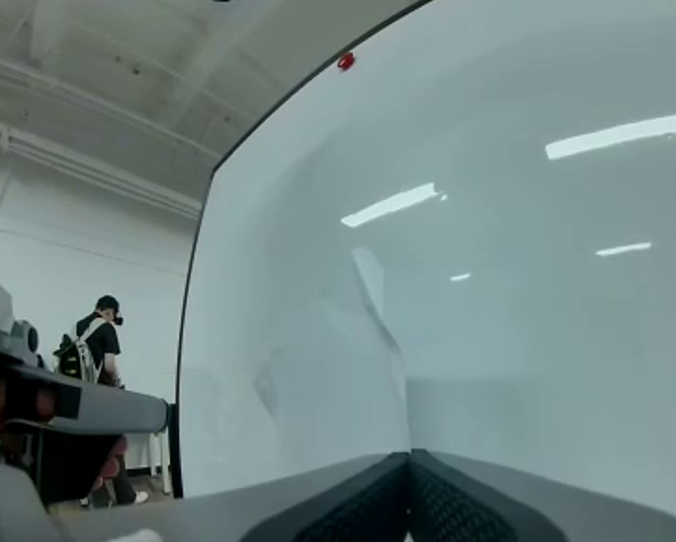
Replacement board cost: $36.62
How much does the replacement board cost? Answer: The replacement board costs $36.62.
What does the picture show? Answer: A gripper faces a large glossy white board with lights reflected in it, while a person in a black cap with a backpack stands in the background to the left.
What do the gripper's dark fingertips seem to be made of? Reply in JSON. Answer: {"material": "textured rubber or plastic"}
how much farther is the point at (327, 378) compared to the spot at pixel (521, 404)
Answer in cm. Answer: 11.7 centimeters, approximately.
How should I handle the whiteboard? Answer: Touch its glossy surface gently and avoid scraping it with anything hard.
